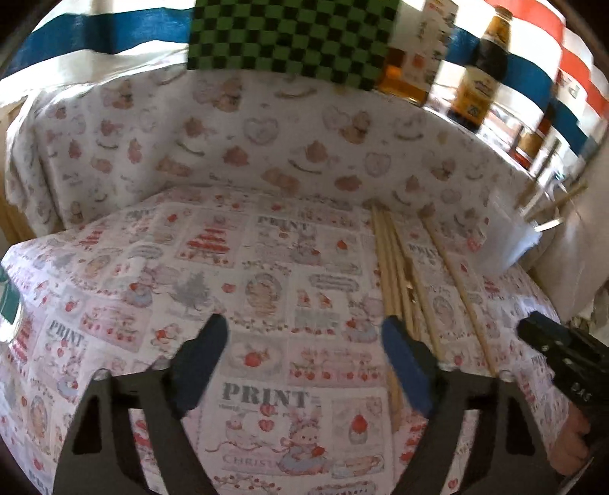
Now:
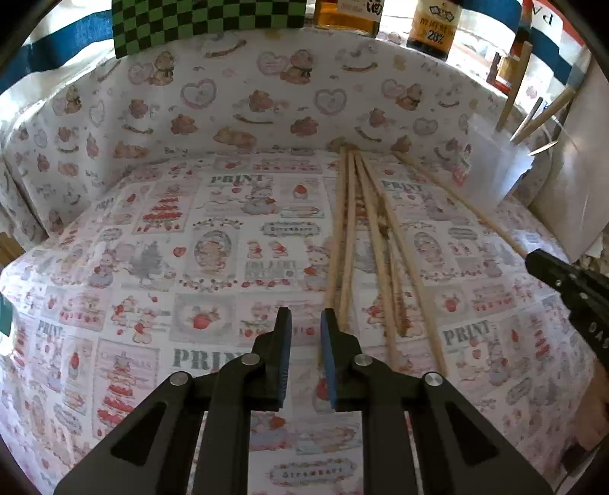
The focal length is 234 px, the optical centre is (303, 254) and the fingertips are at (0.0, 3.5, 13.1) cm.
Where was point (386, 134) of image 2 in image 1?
[417, 199]
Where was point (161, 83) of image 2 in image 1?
[224, 109]
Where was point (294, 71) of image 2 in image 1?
[352, 130]
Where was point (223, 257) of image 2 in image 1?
[273, 301]
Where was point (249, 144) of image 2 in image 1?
[293, 188]
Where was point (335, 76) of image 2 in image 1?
[386, 141]
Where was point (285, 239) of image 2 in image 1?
[330, 292]
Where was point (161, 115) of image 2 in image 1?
[217, 142]
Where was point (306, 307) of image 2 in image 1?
[347, 355]
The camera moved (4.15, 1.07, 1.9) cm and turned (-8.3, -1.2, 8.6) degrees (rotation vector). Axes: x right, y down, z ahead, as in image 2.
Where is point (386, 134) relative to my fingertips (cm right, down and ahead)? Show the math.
Same point in image 1: (417, 199)
Lens distortion: large, but it mostly cancels out here
With the camera's turn undone = (417, 199) rotated by (8.3, 1.2, -8.6) degrees = (417, 143)
Parallax in x = 417 − 386 = 31 px
Pixels from centre = 417 − 303 = 114 px
Depth = (focal length × move right − pixels from centre × move ahead) ÷ parallax = (234 × 4.15 − 114 × 1.9) ÷ 31 = (971.1 − 216.6) ÷ 31 = 754.5 ÷ 31 = 24.3 cm
Right of the camera ≈ 10.1 cm
Down from the camera ≈ -14.5 cm
Offset = (right, down, depth) − fingertips = (10.1, -14.5, 24.3) − (0.0, 3.5, 13.1) = (10.1, -18.0, 11.2) cm
Between the fingers? no
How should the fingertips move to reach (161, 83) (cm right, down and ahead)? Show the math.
Same point in image 1: (224, 109)
Lens distortion: too large to triangulate
Depth ≈ 14.8 cm
Right of the camera ≈ -13.6 cm
Down from the camera ≈ -16.4 cm
Offset = (right, down, depth) − fingertips = (-13.6, -16.4, 14.8) − (0.0, 3.5, 13.1) = (-13.6, -19.9, 1.7) cm
Between the fingers? no
